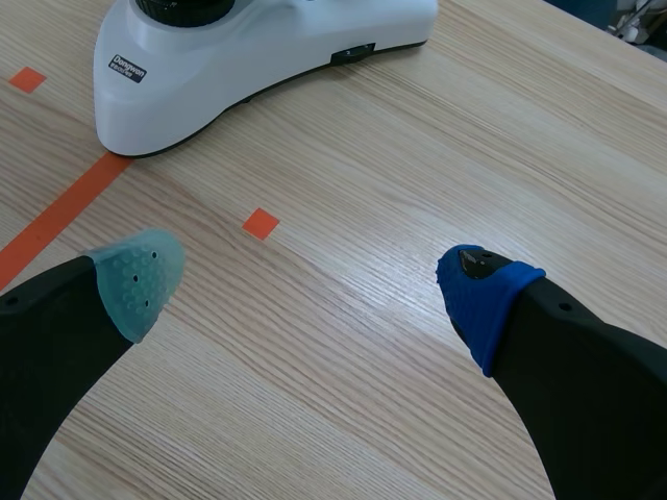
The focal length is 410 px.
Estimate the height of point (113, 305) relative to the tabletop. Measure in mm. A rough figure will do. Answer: Approx. 165 millimeters
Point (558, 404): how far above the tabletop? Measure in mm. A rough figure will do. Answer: Approx. 189 millimeters
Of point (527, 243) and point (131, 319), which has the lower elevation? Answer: Point (527, 243)
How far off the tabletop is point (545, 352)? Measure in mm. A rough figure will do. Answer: Approx. 190 millimeters
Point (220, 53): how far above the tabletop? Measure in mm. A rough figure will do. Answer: Approx. 61 millimeters
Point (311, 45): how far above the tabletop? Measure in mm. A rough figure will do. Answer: Approx. 38 millimeters
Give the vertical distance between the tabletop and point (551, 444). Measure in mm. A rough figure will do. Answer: Approx. 183 millimeters
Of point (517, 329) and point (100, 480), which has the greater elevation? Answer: Point (517, 329)
